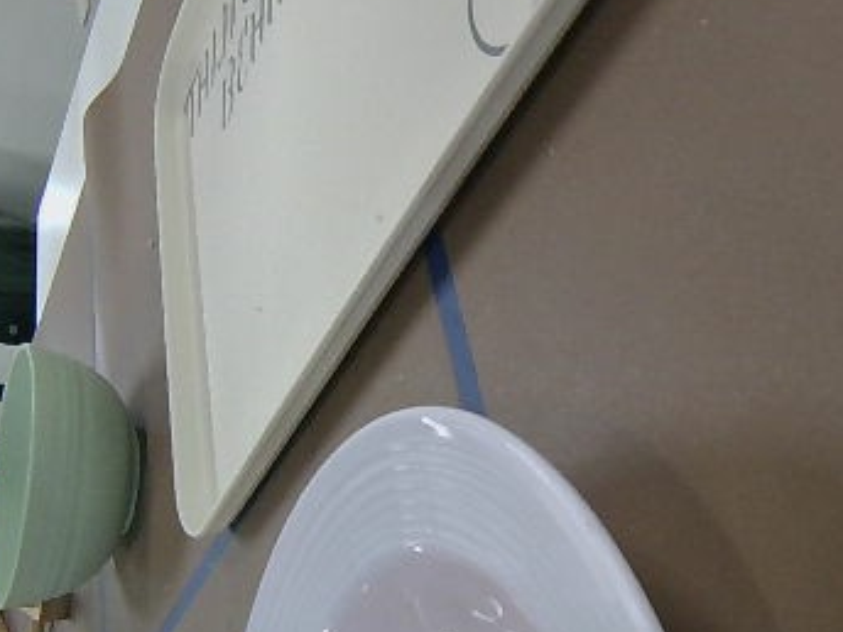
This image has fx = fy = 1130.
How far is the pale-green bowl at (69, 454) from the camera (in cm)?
55.6
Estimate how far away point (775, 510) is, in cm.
19.5
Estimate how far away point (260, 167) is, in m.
0.449
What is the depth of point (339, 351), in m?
0.345
